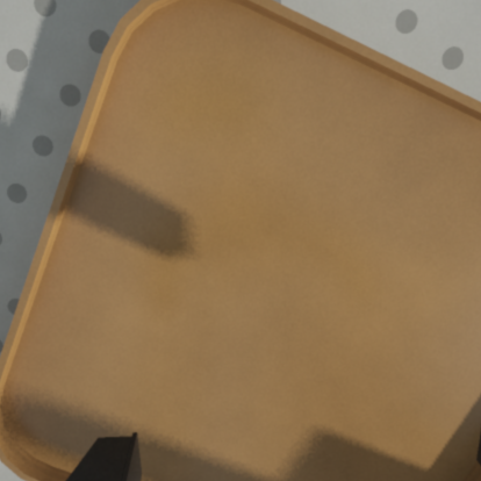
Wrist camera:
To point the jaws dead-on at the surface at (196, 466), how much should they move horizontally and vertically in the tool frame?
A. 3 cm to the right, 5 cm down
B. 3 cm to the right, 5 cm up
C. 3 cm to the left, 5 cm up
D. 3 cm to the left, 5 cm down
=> D
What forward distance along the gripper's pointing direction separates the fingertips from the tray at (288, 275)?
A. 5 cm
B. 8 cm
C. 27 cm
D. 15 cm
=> A
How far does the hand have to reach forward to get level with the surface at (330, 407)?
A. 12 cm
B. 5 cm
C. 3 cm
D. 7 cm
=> B
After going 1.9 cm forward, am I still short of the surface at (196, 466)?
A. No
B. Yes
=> B
